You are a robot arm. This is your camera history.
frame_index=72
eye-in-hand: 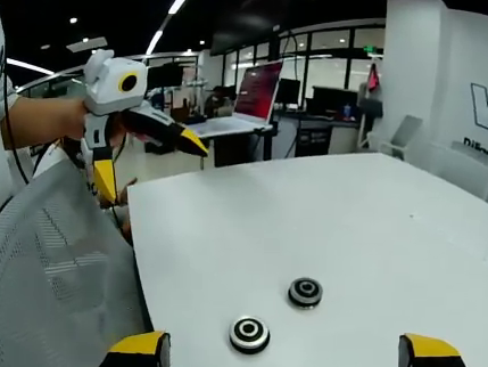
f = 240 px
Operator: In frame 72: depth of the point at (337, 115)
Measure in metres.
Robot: About 2.55 m
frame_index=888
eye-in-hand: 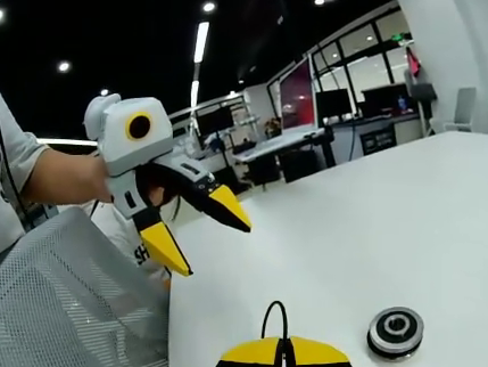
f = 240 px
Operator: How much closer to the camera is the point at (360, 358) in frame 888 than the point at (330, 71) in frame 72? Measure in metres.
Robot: 3.57 m
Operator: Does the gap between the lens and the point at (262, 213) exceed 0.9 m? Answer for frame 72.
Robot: No
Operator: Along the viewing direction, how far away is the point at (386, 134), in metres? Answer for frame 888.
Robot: About 1.96 m
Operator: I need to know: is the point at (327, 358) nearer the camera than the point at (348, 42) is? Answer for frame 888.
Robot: Yes
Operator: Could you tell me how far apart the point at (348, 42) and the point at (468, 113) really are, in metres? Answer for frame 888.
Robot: About 2.89 m
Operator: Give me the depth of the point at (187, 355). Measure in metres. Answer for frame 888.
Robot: About 0.19 m
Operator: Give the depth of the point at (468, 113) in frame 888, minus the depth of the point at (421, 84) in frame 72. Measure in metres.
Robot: -0.42 m
